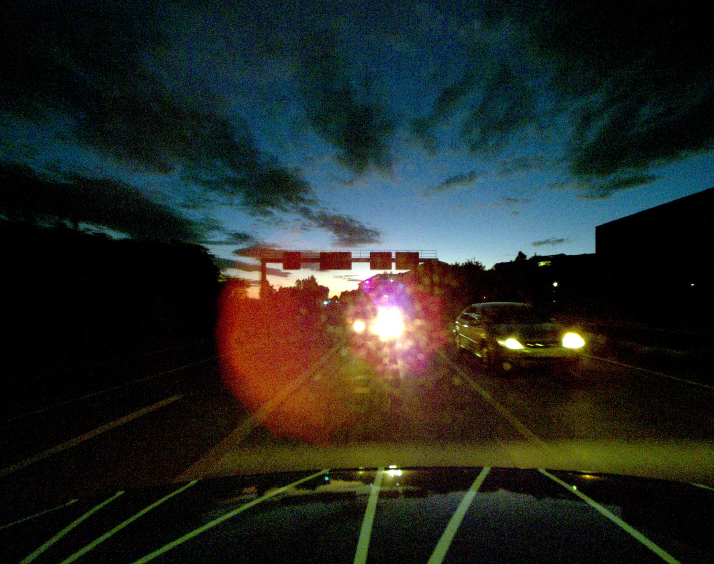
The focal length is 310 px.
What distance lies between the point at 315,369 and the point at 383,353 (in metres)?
2.91

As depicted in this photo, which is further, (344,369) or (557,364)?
(344,369)

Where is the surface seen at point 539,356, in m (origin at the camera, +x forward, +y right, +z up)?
(5.56, 3.46, -1.41)

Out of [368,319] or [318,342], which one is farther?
[318,342]

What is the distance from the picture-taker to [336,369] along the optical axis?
26.6 ft

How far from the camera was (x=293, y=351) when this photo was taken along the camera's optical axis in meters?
11.9

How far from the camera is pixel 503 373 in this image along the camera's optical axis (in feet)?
21.9

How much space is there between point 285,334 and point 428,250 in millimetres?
24823

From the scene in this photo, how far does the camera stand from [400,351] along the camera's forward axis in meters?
10.6

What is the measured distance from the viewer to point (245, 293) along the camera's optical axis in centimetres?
3862

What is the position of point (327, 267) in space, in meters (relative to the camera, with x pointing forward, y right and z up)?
(40.25, -3.65, 1.72)

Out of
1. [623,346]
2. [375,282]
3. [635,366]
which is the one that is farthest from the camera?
[375,282]

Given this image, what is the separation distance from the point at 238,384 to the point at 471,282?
66.6m

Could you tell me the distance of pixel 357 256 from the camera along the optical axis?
39270mm

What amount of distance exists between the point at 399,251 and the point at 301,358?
30.9 metres

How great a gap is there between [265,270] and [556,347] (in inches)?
1474

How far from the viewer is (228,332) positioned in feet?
76.8

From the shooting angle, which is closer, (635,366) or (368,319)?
(635,366)

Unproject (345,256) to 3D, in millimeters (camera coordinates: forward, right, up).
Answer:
(39463, -1391, 3051)

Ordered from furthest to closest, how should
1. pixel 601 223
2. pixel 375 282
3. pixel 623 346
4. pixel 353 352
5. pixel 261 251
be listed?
pixel 601 223, pixel 261 251, pixel 375 282, pixel 353 352, pixel 623 346

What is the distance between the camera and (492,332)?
6.60 m

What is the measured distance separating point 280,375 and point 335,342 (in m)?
6.24

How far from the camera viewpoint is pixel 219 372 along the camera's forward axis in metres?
8.48
